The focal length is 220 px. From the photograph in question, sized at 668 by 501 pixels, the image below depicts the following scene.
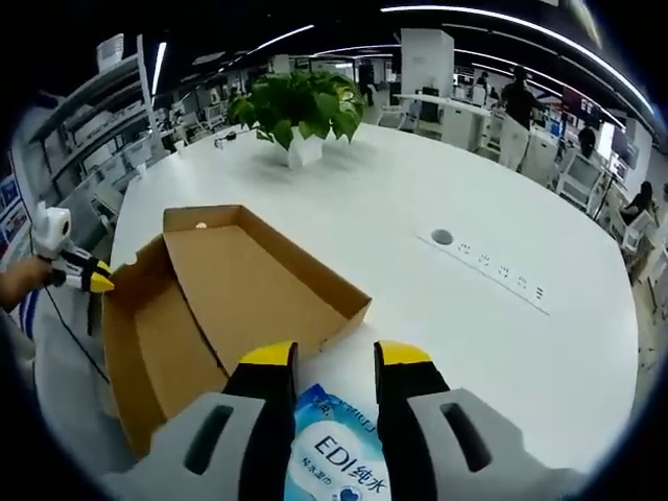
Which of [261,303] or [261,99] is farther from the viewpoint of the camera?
[261,99]

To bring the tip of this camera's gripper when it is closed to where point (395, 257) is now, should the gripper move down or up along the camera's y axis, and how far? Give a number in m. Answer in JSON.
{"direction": "up", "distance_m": 0.039}

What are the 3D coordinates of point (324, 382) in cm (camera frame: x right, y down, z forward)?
(-1.2, 14.7, 20.5)

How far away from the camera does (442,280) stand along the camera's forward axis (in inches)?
11.43

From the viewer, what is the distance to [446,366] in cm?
20.2

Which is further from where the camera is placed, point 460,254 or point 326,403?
point 460,254

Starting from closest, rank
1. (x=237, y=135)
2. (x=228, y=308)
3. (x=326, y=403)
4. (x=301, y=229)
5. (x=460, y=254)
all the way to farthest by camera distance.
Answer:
(x=326, y=403)
(x=228, y=308)
(x=460, y=254)
(x=301, y=229)
(x=237, y=135)

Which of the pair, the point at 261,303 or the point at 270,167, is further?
the point at 270,167

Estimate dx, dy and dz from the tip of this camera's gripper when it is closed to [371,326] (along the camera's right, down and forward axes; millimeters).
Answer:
(32, 41, 125)

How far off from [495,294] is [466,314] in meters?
0.068

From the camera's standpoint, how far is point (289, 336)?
19.6 cm

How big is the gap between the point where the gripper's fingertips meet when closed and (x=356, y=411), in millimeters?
93

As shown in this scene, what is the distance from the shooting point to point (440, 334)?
0.233 meters

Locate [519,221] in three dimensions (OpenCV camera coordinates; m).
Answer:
(0.423, -0.057, 0.374)

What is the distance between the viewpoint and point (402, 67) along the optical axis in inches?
146.73

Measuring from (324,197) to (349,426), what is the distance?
0.417 m

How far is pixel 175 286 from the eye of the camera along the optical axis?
30.6 cm

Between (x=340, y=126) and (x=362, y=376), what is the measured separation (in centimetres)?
52.8

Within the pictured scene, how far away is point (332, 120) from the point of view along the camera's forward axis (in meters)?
0.489

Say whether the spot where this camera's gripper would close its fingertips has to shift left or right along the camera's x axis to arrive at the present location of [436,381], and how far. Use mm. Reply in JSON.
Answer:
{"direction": "right", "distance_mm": 27}

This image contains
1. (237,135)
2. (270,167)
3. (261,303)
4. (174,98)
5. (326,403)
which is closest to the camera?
(326,403)

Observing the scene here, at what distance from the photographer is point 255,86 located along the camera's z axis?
0.399 m

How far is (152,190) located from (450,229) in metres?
1.057

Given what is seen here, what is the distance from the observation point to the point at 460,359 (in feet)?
0.670

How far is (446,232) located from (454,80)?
5.616 m

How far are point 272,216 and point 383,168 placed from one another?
1.061 ft

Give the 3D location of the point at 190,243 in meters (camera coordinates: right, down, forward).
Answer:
(-0.216, -0.004, 0.277)
